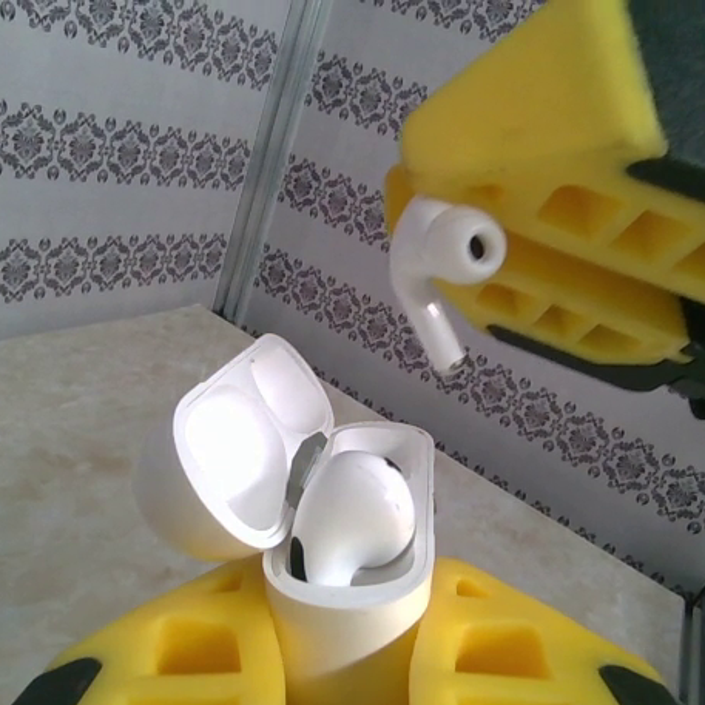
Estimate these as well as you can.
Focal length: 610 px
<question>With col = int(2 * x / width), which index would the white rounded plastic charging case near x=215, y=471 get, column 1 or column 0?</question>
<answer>Column 0.</answer>
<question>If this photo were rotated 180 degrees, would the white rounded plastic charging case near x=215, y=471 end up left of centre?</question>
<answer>No.</answer>
